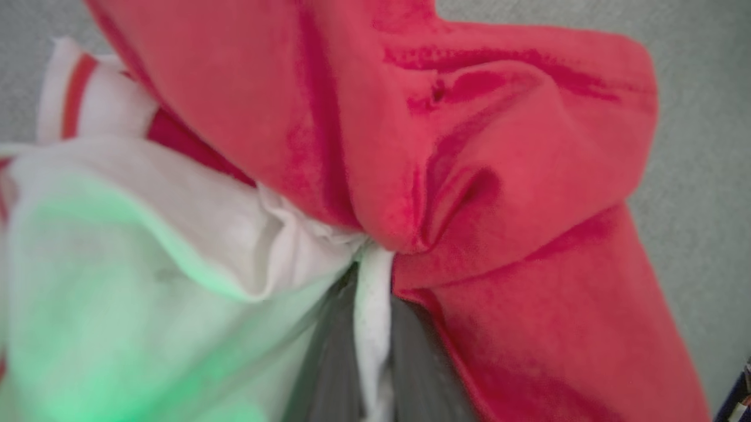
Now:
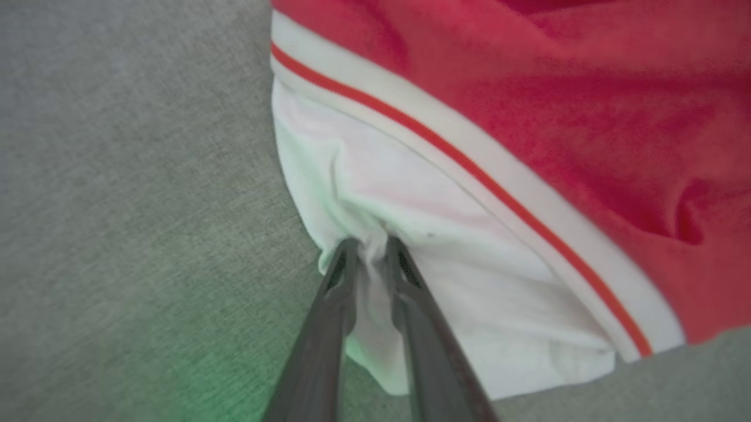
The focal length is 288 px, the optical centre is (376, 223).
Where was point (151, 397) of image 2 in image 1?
out of view
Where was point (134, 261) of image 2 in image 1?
out of view
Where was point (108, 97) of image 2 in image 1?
out of view
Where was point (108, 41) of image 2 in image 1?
out of view
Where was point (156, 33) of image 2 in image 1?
out of view
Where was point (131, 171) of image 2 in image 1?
out of view
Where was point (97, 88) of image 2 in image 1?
out of view
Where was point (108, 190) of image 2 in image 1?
out of view
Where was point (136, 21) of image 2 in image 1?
out of view
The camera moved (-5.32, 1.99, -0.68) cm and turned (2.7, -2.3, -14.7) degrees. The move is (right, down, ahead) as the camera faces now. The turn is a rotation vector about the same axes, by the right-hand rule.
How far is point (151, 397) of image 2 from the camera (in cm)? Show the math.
In image 1: out of view, so can't triangulate
Depth by eye ≈ 8.4 cm
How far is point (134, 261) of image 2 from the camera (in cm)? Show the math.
In image 1: out of view, so can't triangulate
Depth by eye ≈ 8.6 cm
